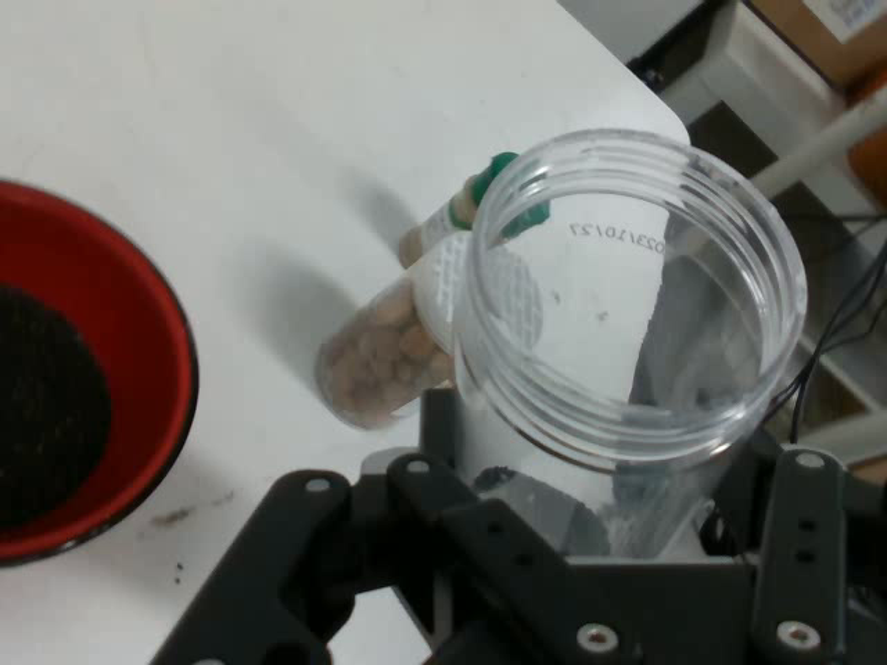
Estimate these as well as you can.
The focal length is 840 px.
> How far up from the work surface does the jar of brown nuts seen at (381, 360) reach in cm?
Approximately 9.3 cm
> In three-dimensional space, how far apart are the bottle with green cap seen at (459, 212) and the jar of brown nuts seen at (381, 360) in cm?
Approximately 11.4 cm
